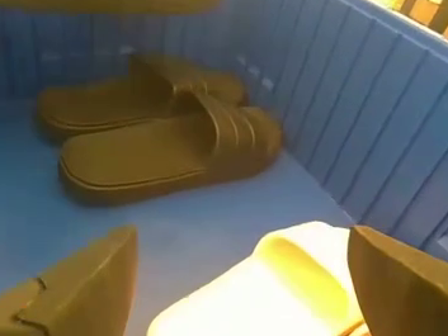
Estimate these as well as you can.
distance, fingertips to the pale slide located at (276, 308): 0.23 m
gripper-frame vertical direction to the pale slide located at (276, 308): down
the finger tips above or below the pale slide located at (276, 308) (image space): above
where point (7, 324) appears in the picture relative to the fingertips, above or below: below
